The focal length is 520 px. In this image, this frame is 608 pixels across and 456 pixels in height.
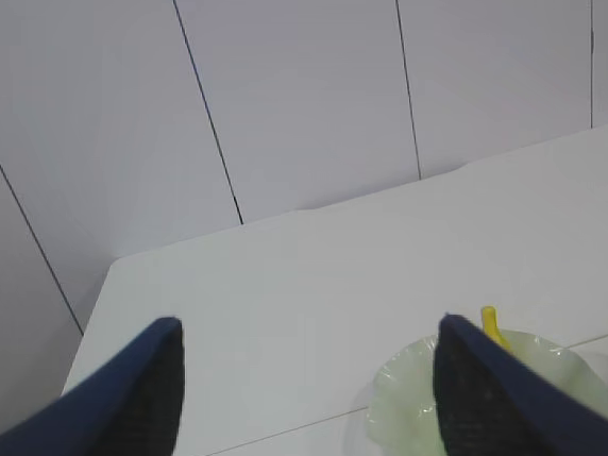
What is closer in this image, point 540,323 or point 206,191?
point 540,323

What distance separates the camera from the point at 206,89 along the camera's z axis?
952mm

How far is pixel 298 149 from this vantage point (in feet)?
3.389

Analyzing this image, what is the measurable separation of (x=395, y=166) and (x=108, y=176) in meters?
0.573

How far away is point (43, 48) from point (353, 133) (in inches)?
22.59

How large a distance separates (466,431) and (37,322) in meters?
1.181

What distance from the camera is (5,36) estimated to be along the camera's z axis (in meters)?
0.863

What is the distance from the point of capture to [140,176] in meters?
1.008

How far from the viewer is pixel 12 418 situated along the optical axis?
1.207 metres

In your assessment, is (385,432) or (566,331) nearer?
(385,432)

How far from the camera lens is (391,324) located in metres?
0.701

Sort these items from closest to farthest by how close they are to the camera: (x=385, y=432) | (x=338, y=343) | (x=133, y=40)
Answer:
(x=385, y=432) < (x=338, y=343) < (x=133, y=40)

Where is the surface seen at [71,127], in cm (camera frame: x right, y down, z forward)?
(-42.1, -18.3, 94.6)

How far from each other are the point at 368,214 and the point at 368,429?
1.862 ft

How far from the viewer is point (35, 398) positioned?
119.2cm

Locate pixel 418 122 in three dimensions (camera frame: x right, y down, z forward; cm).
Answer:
(22.9, -21.2, 105.0)

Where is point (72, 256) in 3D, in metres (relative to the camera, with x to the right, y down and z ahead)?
(-0.468, 0.058, 1.060)

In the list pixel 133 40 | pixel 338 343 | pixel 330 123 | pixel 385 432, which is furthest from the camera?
pixel 330 123

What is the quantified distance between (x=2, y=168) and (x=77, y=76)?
0.228m

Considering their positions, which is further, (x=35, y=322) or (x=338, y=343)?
(x=35, y=322)

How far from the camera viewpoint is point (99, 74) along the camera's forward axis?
0.913 m

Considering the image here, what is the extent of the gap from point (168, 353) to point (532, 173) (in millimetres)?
1019

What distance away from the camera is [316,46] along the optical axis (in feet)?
3.110
